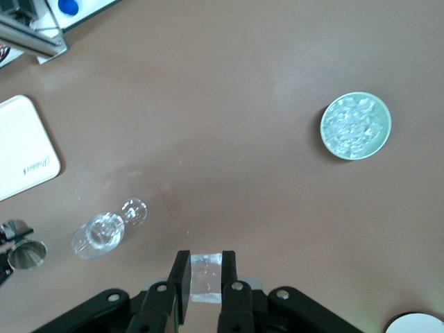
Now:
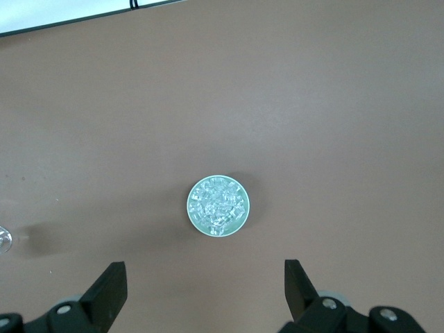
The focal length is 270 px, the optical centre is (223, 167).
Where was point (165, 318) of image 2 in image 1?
[310, 257]
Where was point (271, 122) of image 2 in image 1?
[393, 25]
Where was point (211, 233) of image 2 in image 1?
[351, 157]
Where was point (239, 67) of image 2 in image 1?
out of view
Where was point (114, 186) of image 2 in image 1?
[234, 134]
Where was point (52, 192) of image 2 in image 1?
[174, 154]
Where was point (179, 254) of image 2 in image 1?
[314, 190]
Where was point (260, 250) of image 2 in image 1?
[401, 169]
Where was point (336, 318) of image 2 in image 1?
on the gripper
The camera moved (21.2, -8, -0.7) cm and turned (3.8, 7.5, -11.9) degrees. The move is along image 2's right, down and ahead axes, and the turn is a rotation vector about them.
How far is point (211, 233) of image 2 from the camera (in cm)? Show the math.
Match in image 1: (351, 157)
Lens distortion: small
With the camera's turn undone = (351, 157) rotated by (-3.8, -7.5, 11.9) degrees = (308, 197)
Disparity in x = 308 - 211 = 97 px
Pixels from centre = 308 - 223 = 85 px
Depth = (focal length * move right - pixels from centre * move ahead) / disparity = (270 * 21.2 - 85 * (-0.7)) / 97 = (5724 - (-59.5)) / 97 = 5783.5 / 97 = 59.6 cm
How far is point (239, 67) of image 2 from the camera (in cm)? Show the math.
Match in image 1: out of view, so can't triangulate
Estimated depth ~ 60.3 cm
